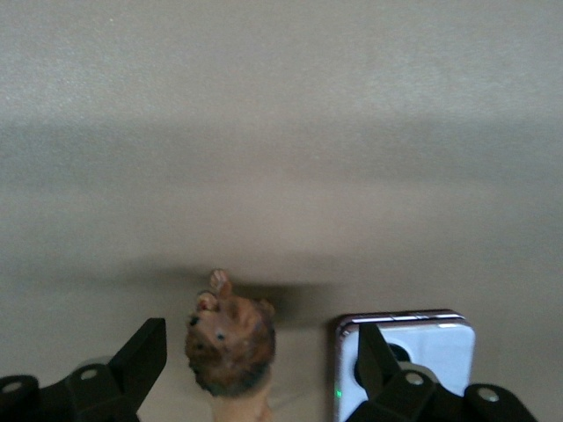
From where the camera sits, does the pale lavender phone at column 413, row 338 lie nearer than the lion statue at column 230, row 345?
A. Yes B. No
B

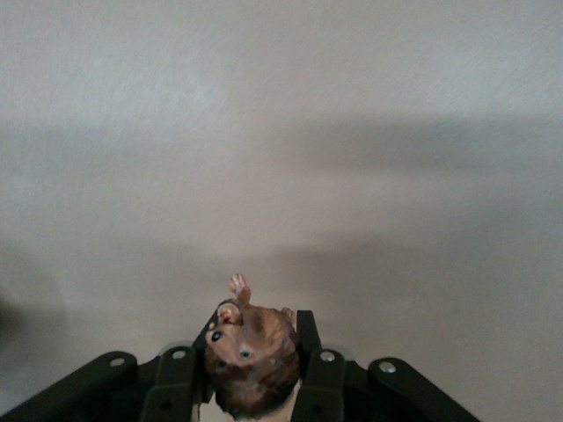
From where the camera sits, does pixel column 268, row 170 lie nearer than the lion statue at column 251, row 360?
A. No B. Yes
A

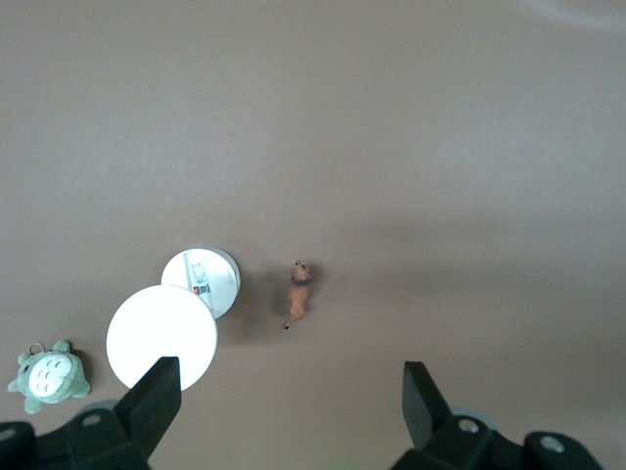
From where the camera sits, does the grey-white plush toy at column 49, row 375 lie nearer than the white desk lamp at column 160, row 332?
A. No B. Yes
A

